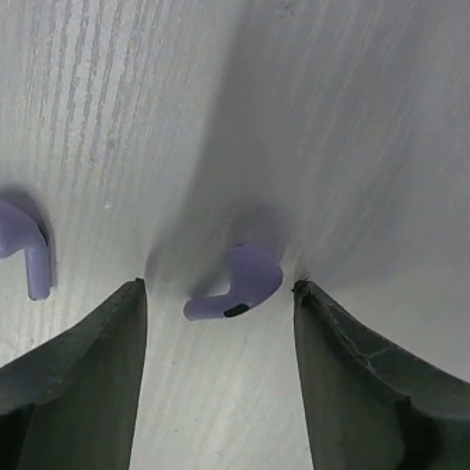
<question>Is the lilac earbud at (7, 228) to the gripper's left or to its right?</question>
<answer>Left.</answer>
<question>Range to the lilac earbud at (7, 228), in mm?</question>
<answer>~139 mm.</answer>
